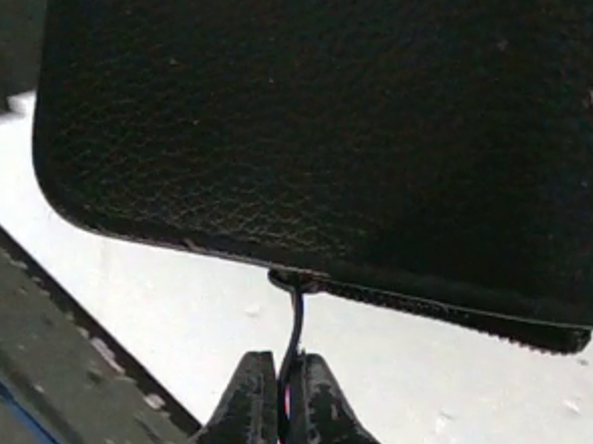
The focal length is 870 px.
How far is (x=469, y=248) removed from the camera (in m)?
0.13

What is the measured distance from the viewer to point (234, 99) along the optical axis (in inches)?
5.74

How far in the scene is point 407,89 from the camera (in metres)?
0.13

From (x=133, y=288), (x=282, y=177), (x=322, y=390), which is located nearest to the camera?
(x=322, y=390)

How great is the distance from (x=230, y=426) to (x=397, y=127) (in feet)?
0.18

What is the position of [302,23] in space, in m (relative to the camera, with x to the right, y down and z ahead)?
(0.001, -0.032, 0.140)

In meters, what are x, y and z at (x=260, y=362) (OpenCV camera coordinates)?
(-0.006, 0.022, 0.136)

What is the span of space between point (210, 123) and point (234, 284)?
4.49 inches

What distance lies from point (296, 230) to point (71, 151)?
47 millimetres

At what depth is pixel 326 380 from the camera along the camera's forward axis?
0.13m

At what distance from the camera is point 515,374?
0.21 metres

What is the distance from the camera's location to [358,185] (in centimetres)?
13.6

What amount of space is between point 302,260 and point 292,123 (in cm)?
2.2

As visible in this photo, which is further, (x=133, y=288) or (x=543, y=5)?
(x=133, y=288)

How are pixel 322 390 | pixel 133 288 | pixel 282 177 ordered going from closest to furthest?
1. pixel 322 390
2. pixel 282 177
3. pixel 133 288

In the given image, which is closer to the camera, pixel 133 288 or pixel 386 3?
pixel 386 3

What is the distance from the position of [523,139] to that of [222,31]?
0.05m

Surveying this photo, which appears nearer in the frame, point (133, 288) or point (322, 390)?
point (322, 390)

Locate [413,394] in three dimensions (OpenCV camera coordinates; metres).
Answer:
(0.031, 0.046, 0.228)

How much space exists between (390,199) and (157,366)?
6.73 inches

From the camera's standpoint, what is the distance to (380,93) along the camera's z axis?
134 millimetres

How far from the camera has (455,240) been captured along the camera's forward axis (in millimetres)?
129

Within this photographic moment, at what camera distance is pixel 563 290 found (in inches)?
4.80
